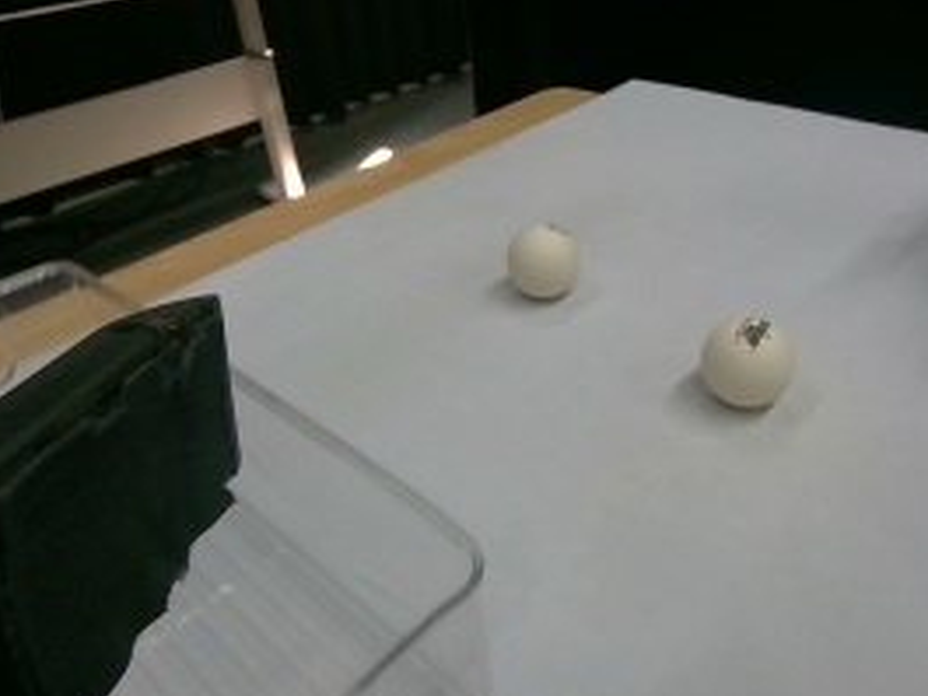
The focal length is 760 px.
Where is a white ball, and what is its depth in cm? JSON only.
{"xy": [751, 344], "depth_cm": 32.0}
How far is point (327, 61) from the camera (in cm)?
241.4
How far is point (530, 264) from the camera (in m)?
0.405
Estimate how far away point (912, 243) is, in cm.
45.5
